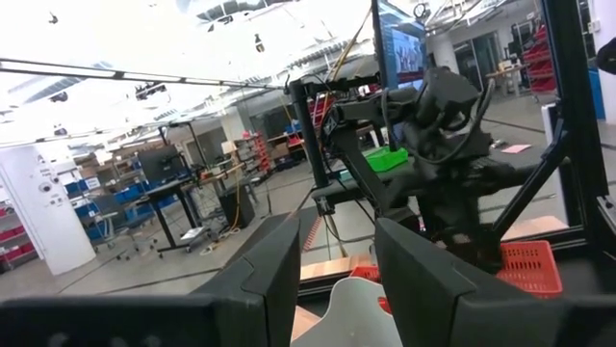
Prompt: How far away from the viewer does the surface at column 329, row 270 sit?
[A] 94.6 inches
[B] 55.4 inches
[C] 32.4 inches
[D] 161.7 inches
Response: C

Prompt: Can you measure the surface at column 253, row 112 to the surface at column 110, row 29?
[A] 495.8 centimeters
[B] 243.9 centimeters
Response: B

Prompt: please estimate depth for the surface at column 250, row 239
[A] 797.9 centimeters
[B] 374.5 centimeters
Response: B

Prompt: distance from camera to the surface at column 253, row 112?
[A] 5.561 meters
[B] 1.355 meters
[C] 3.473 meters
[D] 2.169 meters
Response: A

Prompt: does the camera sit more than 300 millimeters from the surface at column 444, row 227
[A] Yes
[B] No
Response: A

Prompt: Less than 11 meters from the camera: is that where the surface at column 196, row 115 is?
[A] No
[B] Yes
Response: B

